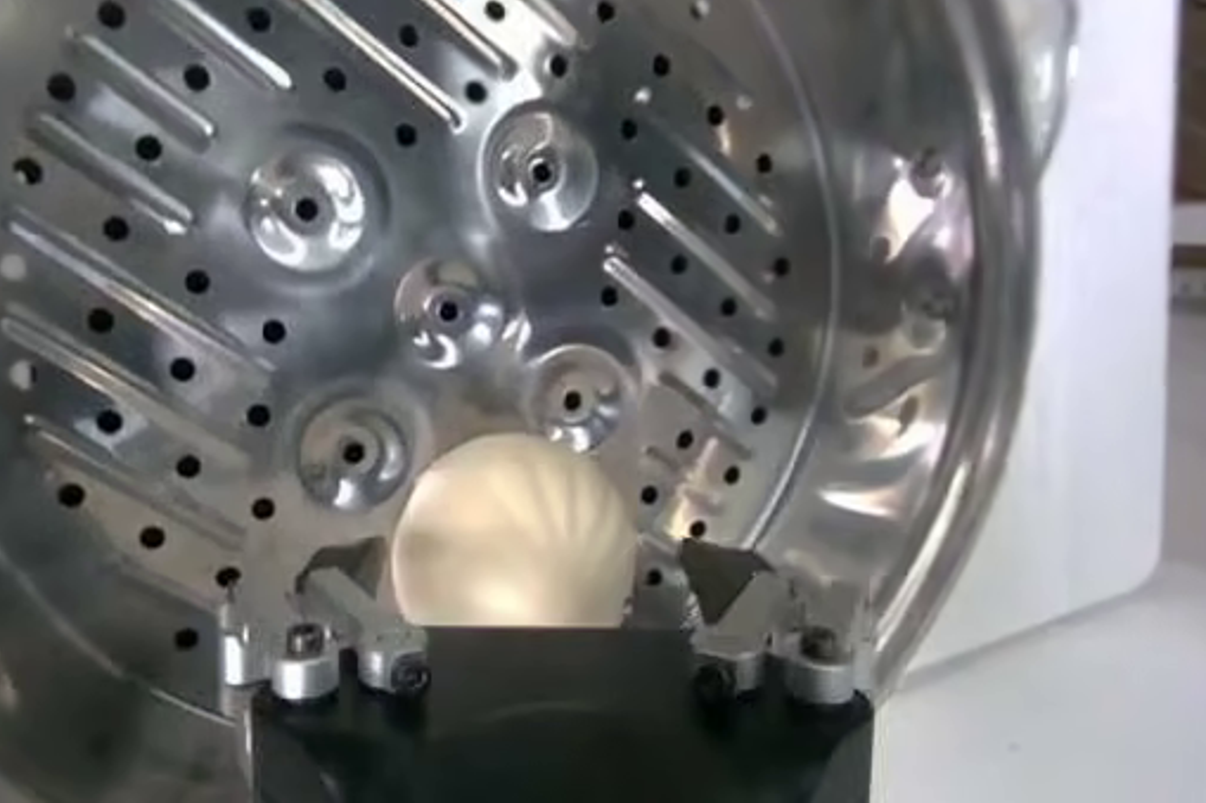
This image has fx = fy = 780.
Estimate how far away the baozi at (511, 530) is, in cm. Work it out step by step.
True size ≈ 7.4 cm
Opposite edges: (396, 530), (631, 530)
Apparent size = 631 - 396 = 235 px
Depth = focal length · true size / apparent size = 780 · 7.4 / 235 = 24.6 cm
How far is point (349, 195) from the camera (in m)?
0.222
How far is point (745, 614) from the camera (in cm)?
16.3
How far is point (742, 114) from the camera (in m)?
0.255
